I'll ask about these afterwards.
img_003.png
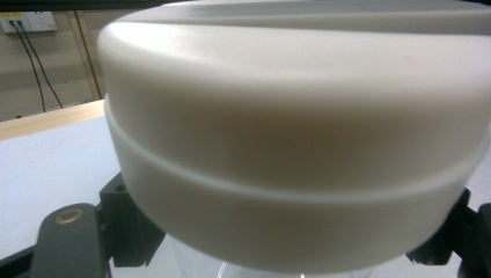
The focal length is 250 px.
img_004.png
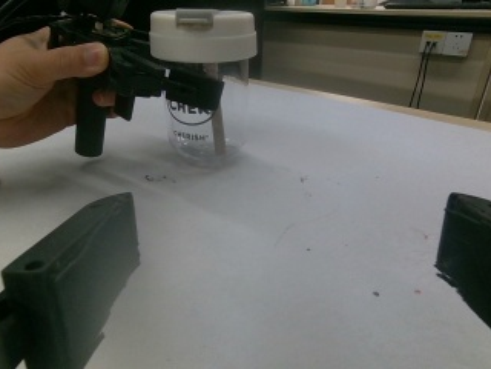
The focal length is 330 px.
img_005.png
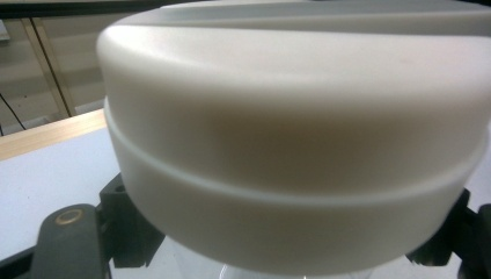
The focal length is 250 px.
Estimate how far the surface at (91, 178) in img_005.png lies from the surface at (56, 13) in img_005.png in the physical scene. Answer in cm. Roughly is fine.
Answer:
83 cm
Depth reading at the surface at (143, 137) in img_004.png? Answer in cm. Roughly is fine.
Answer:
37 cm
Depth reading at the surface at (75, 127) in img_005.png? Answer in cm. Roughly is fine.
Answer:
34 cm
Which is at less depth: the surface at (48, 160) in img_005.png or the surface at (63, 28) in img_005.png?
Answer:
the surface at (48, 160) in img_005.png
